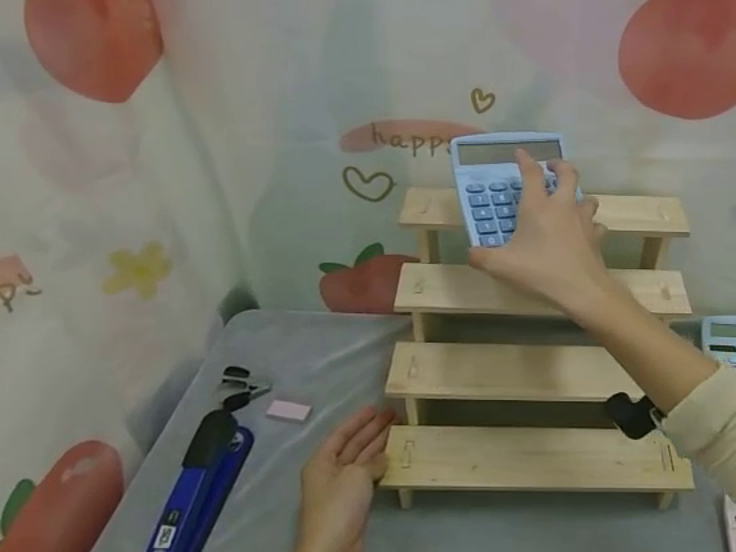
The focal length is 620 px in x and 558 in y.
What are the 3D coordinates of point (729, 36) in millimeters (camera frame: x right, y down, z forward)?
(316, -240, 481)

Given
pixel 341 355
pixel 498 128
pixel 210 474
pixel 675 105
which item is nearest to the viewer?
pixel 675 105

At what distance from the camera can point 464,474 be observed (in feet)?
1.971

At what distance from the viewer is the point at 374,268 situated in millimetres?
794

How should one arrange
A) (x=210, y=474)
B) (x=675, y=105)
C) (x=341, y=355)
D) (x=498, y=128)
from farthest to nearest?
(x=341, y=355)
(x=210, y=474)
(x=498, y=128)
(x=675, y=105)

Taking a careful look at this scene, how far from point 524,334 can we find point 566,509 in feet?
0.743

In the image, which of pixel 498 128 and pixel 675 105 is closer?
pixel 675 105

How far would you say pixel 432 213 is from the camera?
0.629 metres

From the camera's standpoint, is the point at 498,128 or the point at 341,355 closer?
the point at 498,128

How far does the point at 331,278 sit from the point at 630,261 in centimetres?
36.7

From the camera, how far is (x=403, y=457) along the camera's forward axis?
62.6 centimetres

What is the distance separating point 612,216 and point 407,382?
267 millimetres

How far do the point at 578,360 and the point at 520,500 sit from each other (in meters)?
0.156

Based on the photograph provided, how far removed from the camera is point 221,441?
685mm

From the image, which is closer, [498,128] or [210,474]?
[498,128]

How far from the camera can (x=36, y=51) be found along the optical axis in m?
0.574

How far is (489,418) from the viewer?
0.610m

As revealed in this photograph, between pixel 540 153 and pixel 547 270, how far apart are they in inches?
8.45

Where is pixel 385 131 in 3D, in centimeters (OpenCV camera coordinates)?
(1.6, -16.4, 64.6)

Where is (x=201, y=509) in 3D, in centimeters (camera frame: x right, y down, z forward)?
(-14.1, 23.3, 65.8)

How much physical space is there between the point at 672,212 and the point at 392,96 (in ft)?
1.038

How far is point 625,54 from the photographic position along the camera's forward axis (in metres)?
0.516

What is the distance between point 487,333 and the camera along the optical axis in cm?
77.6
